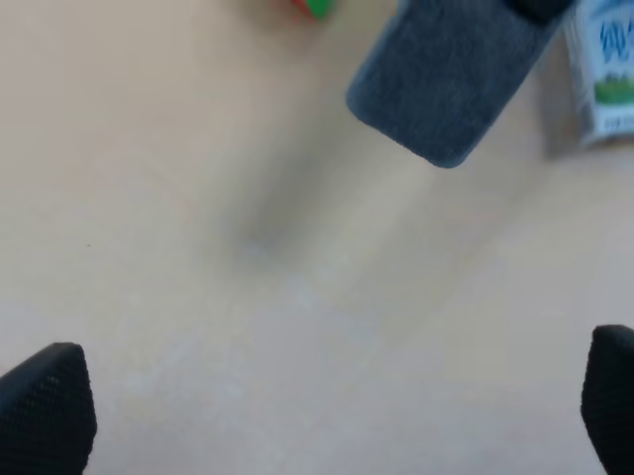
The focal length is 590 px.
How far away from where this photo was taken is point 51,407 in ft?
0.340

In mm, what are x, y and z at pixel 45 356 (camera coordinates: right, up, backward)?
(-49, -21, -109)

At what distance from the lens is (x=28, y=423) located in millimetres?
97

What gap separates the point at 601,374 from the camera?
11.4 cm

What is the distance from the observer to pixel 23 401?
0.312 ft

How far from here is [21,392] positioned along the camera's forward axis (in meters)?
0.096

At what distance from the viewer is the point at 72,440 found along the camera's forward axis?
112 mm

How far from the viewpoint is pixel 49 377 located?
0.103 m

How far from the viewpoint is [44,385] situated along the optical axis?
101mm

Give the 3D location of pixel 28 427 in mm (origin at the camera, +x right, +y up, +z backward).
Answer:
(-46, -30, -97)

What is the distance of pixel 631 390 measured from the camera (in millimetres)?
105

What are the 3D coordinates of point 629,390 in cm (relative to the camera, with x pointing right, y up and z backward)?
(5.5, -2.6, -10.5)
